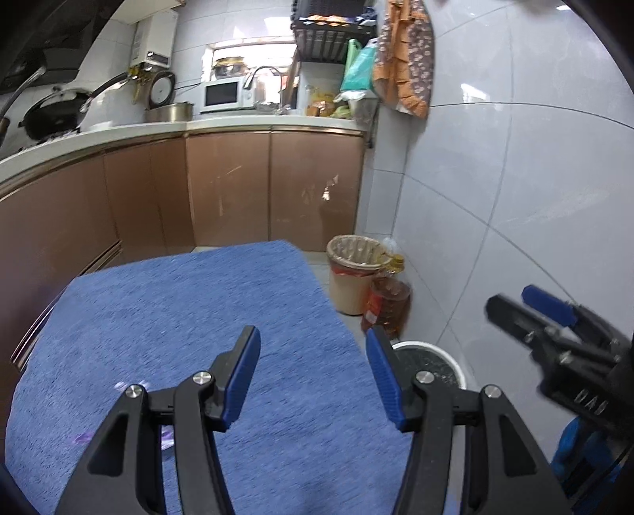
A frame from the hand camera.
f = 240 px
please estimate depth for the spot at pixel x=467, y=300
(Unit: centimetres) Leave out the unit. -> 52.4
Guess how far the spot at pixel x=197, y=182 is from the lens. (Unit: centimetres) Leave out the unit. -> 110.5
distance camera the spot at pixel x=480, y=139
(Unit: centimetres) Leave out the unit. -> 43.6
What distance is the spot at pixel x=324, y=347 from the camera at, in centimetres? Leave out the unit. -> 31.8
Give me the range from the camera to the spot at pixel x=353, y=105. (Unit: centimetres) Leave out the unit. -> 85.1
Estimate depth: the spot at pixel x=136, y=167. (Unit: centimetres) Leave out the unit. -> 65.6
